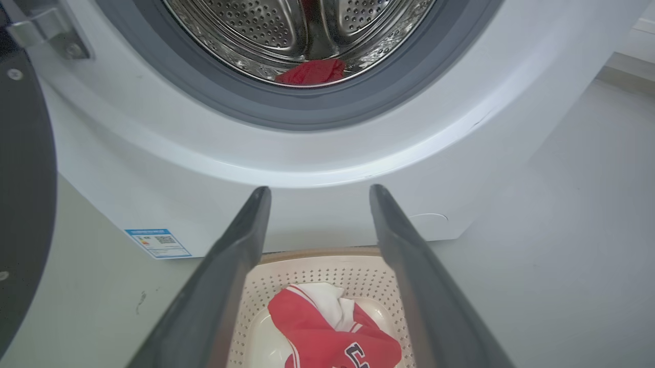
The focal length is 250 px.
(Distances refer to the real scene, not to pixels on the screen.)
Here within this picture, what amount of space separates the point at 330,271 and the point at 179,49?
1.171 feet

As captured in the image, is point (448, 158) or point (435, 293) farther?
point (448, 158)

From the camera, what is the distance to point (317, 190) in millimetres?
360

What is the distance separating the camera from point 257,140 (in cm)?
31.2

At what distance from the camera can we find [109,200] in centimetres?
34.4

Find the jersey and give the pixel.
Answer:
(327, 326)

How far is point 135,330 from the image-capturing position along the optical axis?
0.437m

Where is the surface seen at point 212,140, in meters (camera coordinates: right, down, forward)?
(-0.138, -0.045, 0.307)

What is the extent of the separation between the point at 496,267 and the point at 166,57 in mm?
658

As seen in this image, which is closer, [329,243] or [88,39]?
[88,39]

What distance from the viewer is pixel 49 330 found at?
428 mm

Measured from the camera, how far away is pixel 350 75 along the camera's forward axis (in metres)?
0.343

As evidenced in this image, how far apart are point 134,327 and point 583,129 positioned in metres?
1.405

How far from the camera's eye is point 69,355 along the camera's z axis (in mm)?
407

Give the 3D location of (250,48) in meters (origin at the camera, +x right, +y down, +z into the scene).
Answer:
(-0.105, -0.182, 0.355)

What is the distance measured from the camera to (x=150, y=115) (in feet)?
0.897

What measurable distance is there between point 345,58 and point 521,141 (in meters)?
0.260

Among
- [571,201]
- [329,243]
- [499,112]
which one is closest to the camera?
[499,112]
